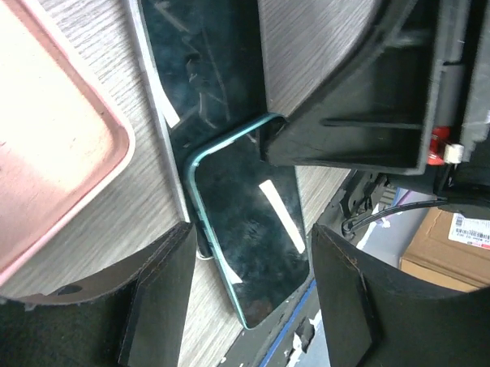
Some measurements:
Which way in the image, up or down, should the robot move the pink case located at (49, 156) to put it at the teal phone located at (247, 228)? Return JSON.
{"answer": "down"}
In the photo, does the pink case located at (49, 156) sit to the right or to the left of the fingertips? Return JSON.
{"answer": "left"}
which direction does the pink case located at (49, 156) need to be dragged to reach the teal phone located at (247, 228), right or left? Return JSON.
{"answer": "right"}
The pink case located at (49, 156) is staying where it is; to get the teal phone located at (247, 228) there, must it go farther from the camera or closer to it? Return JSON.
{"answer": "closer"}
